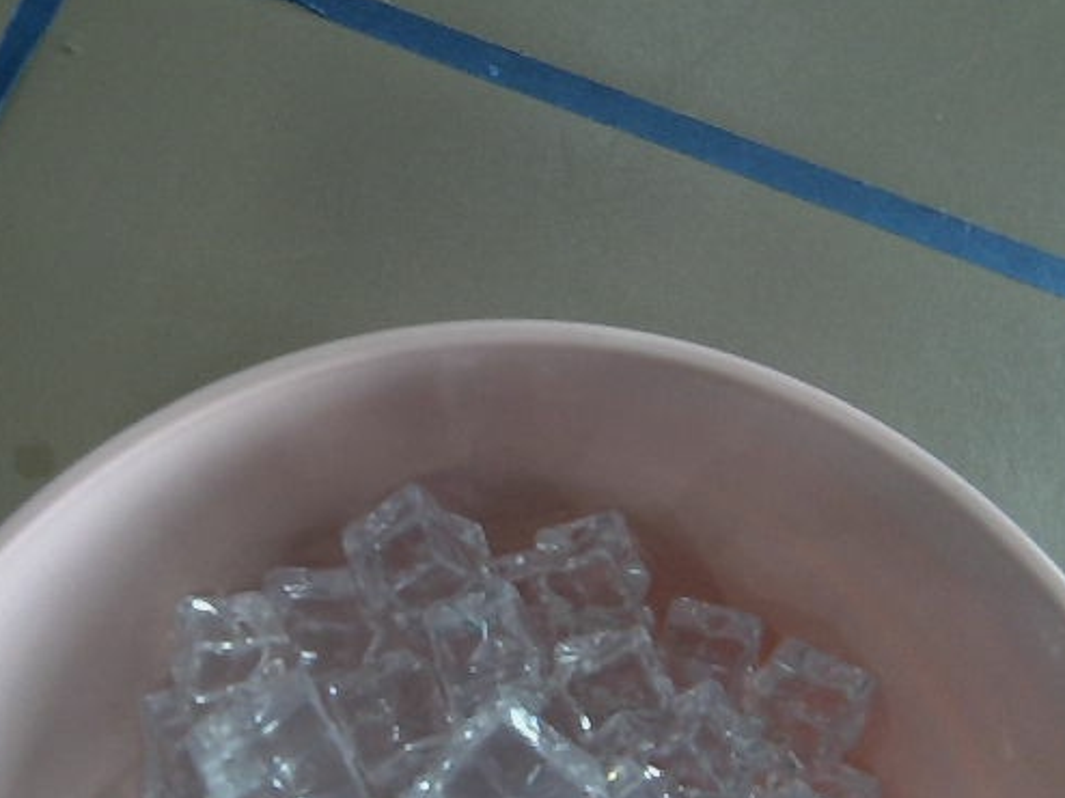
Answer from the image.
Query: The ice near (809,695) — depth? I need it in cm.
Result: roughly 19.4 cm
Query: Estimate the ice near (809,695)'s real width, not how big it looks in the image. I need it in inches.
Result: roughly 0.9 in
